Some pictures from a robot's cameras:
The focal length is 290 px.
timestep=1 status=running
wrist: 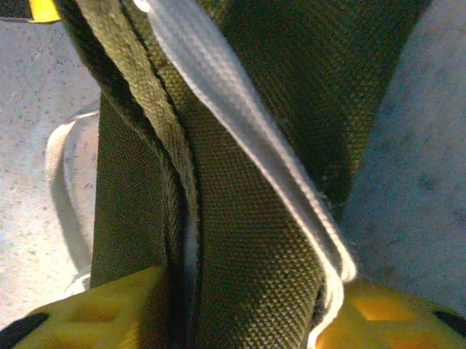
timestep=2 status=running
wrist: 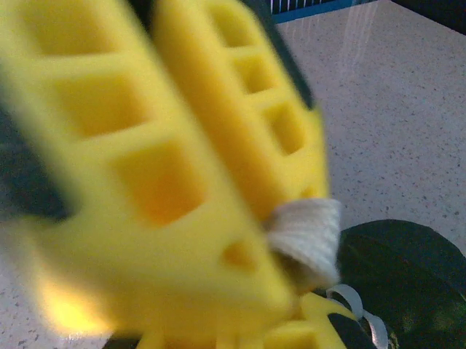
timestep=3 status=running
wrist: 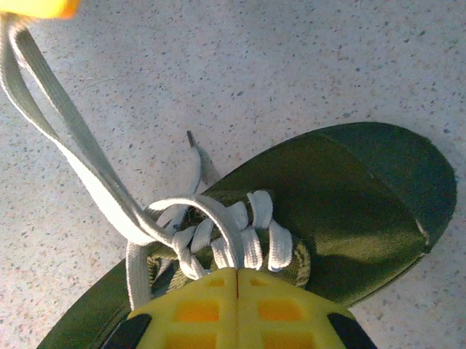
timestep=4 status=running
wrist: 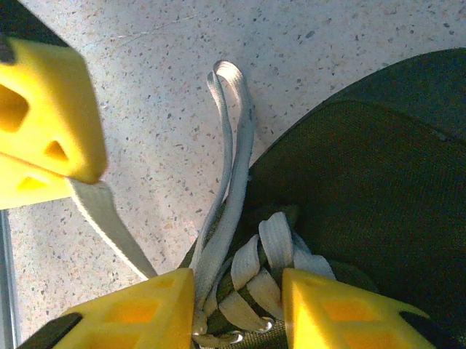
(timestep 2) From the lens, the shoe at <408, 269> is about 18.1 cm away.
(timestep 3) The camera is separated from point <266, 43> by 24.4 cm.
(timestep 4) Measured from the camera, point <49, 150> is 7.2 cm away.
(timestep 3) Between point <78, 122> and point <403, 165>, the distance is 15.5 cm.
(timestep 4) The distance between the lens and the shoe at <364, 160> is 11.0 cm.
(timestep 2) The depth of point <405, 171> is 28.1 cm.
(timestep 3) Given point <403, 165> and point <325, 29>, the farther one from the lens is point <325, 29>.
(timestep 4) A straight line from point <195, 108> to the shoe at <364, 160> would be 12.1 cm long.
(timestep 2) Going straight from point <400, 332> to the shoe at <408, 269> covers 4.0 cm.
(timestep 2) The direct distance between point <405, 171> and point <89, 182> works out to 31.2 cm.
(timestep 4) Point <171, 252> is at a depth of 18.0 cm.
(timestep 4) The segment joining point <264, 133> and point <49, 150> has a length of 11.7 cm.
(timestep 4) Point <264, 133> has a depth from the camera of 16.8 cm.
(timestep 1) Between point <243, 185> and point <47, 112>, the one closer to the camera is point <243, 185>.
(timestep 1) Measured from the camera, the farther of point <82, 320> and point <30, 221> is point <30, 221>.
